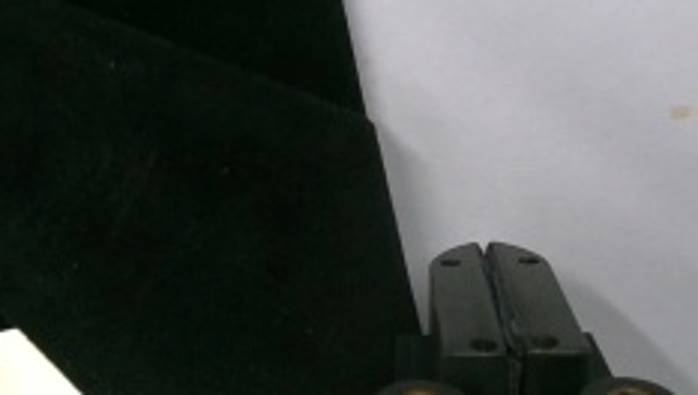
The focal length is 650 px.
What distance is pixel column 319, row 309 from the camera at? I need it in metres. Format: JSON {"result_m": 0.095}
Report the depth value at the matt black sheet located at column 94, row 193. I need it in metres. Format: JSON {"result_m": 0.111}
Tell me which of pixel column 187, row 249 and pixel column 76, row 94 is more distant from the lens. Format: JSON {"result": "pixel column 76, row 94"}
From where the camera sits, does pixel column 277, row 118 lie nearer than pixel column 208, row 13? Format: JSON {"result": true}
